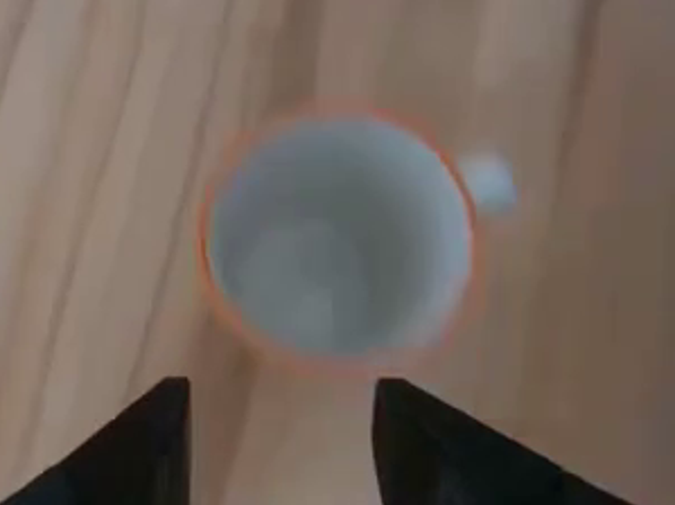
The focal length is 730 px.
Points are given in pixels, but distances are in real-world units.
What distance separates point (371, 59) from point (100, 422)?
0.206 metres

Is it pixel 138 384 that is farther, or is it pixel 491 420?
pixel 491 420

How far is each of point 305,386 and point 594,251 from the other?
145 mm

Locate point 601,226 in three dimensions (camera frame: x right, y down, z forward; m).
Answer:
(0.118, -0.011, 0.353)

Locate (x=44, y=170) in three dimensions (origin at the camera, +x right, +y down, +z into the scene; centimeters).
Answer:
(-13.2, -3.7, 31.5)

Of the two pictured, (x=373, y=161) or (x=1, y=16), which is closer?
(x=373, y=161)

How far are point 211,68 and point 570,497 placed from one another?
0.298 metres

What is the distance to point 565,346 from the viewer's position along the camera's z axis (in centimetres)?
33.8

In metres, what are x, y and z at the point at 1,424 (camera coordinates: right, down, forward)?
(-0.143, 0.073, 0.290)

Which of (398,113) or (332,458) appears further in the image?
(398,113)

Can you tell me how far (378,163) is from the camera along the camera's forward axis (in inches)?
9.46

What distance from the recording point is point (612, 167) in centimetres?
35.9

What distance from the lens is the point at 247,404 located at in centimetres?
31.0

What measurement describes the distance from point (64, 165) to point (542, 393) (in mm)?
234

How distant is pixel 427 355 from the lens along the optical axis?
327 mm

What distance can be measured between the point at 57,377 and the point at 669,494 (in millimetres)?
269

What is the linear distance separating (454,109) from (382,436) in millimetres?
270

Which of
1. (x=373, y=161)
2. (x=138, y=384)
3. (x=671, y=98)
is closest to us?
(x=373, y=161)

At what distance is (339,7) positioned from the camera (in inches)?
13.94

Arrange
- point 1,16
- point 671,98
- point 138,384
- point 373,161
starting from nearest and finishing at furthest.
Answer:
point 373,161 < point 138,384 < point 1,16 < point 671,98

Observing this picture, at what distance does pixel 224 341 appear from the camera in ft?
1.028

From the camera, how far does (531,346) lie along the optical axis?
0.336m

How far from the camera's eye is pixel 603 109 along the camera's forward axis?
0.365m
